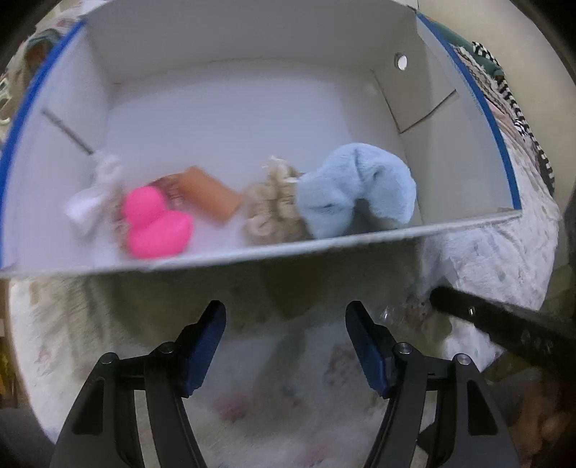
Say the depth of the surface at column 265, row 339.
A: 3.4cm
B: 14.3cm
C: 7.0cm
B

Say the depth of the surface at column 327, row 79.
A: 28.5cm
B: 19.7cm
B

Say the depth of the surface at column 176, row 161.
A: 16.3cm
B: 27.0cm
A

Say the depth of the surface at column 168, row 192.
A: 4.5cm
B: 15.0cm
C: 8.2cm
D: 27.5cm
B

Say the depth of the surface at column 348, row 376.
A: 24.7cm
B: 13.9cm
C: 7.8cm
B

Say the depth of the surface at column 153, row 307.
A: 13.7cm
B: 20.7cm
C: 9.1cm
A

